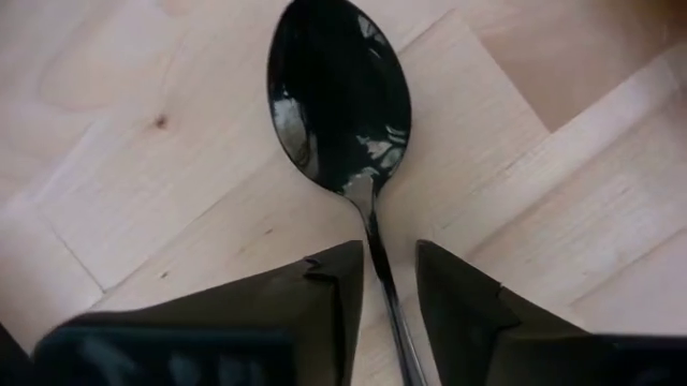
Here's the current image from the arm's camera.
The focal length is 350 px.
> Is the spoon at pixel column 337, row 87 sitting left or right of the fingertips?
left
